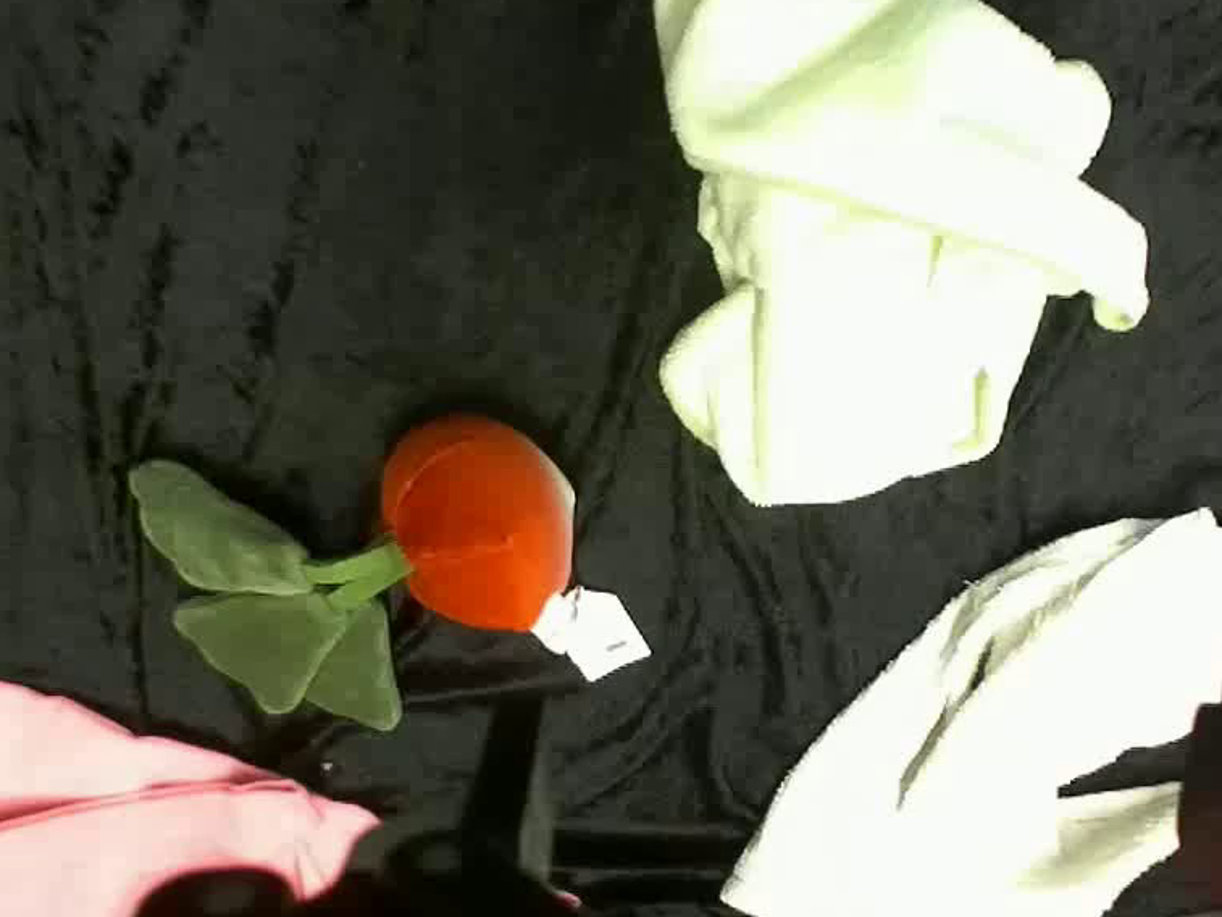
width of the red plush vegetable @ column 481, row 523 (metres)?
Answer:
Maybe 0.073 m.
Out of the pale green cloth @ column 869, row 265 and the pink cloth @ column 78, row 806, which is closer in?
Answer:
Looks like the pale green cloth.
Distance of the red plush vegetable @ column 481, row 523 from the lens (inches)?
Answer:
Its depth is about 17.1 in.
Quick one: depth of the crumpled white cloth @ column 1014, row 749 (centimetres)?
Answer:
That's 58.3 cm.
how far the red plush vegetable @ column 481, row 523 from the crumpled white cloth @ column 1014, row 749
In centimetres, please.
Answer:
Roughly 30.2 cm in a straight line.
